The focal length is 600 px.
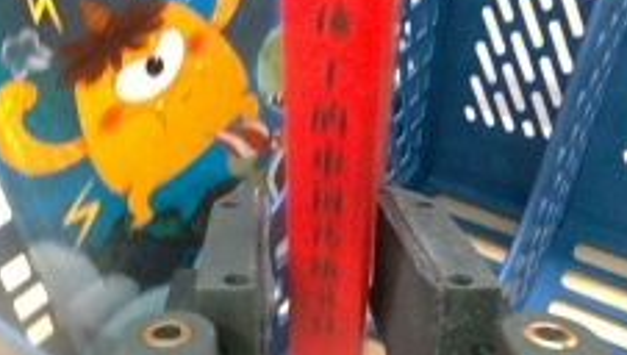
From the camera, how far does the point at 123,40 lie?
0.225m

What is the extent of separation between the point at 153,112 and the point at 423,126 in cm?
16.0

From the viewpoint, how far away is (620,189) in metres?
0.322

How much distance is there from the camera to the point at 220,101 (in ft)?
0.872

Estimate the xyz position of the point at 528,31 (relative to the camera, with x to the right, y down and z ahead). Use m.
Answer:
(0.105, -0.071, 0.307)

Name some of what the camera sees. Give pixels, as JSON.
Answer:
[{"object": "upright red book", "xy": [334, 148]}]

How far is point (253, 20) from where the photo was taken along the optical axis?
10.50 inches

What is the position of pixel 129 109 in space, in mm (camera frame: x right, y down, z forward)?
(-73, -27, 234)

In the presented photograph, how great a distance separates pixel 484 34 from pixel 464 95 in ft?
0.119

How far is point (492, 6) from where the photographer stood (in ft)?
1.017

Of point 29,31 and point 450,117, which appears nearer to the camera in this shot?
point 29,31

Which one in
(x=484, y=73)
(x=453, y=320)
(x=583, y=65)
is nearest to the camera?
(x=453, y=320)

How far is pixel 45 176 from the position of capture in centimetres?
21.6

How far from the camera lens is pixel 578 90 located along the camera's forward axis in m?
0.197

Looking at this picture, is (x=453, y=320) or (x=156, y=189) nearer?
(x=453, y=320)

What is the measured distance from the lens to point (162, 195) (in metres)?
0.256

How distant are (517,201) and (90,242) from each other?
0.239m

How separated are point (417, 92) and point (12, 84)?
0.199 meters
